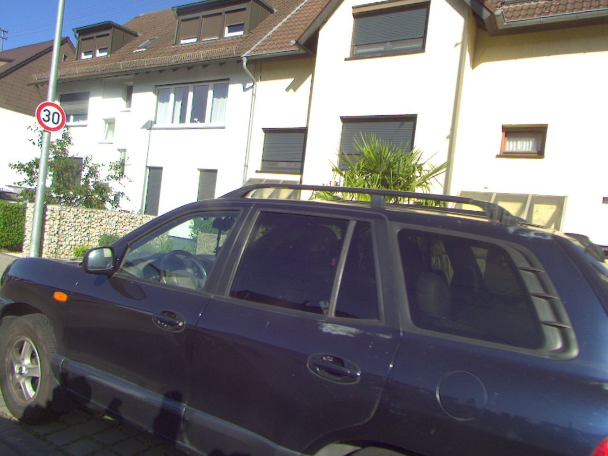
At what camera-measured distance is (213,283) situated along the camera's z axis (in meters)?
3.20

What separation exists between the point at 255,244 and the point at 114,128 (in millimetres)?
17751

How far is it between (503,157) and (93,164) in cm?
1272

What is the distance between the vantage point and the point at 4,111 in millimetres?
25679

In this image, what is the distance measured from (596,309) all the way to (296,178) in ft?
39.5

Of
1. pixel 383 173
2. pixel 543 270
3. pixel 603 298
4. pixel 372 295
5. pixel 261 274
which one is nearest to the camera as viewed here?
pixel 603 298

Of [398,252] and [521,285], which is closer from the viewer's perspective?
[521,285]

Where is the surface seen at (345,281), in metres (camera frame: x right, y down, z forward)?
(0.18, 0.22, 1.93)

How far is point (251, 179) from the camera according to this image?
1411 centimetres

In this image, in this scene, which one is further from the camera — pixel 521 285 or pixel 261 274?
pixel 261 274

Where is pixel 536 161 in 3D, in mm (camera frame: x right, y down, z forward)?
(5223, -1427, 10131)

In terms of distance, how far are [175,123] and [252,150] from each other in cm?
422

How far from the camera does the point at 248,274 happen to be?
2227mm

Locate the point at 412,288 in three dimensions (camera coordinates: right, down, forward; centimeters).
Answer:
(43, 23, 177)

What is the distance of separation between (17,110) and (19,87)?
1.32 meters

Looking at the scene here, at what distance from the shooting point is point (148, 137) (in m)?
16.8

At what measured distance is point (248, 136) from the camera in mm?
14321

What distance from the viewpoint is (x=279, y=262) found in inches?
87.4

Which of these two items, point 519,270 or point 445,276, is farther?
point 445,276

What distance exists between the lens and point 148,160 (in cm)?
1674

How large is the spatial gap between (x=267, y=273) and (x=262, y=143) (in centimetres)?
1239

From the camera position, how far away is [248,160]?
1417 cm

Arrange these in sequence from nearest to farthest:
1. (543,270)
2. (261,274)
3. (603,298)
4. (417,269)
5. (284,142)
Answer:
(603,298) → (543,270) → (417,269) → (261,274) → (284,142)
